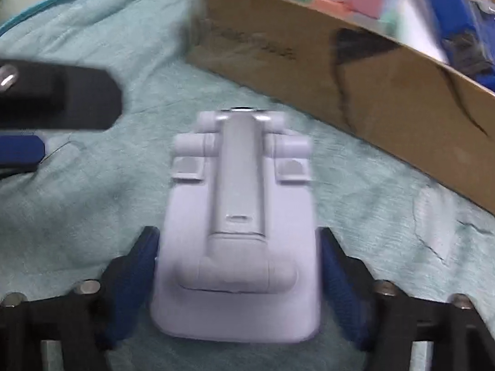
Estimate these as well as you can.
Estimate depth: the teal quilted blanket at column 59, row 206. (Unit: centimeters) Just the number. 14
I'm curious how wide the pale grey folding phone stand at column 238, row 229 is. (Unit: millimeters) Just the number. 63
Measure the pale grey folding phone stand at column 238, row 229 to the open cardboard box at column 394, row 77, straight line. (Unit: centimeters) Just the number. 10
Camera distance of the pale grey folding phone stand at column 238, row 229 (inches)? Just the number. 4
